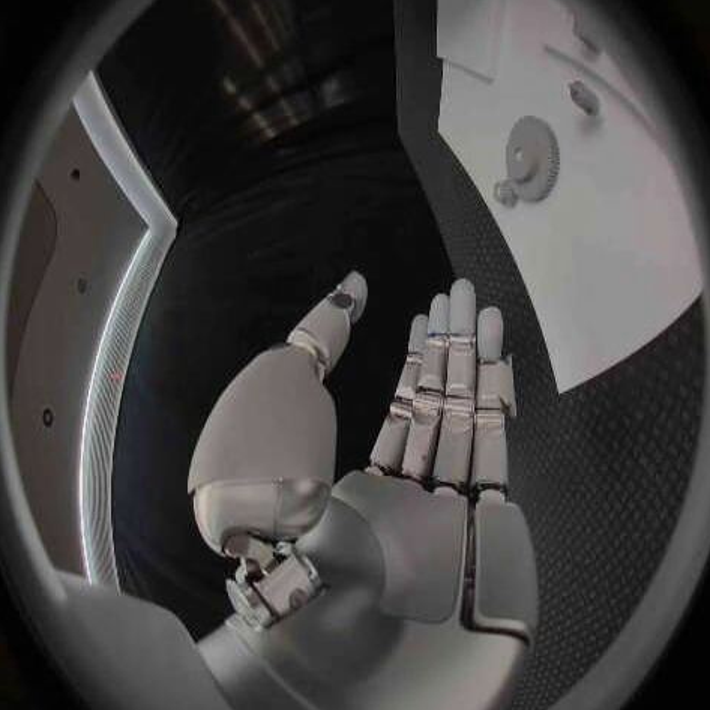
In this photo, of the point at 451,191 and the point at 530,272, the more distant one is the point at 451,191.
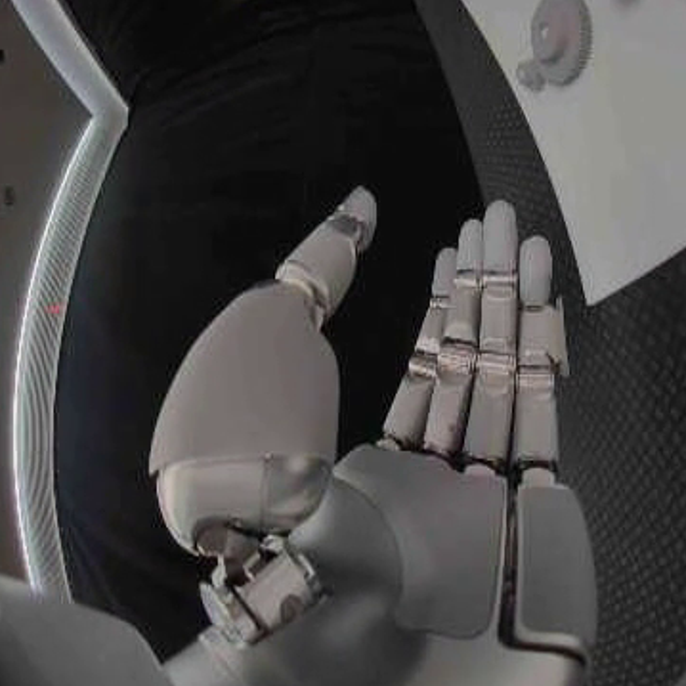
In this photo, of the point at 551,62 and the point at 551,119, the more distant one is the point at 551,119.
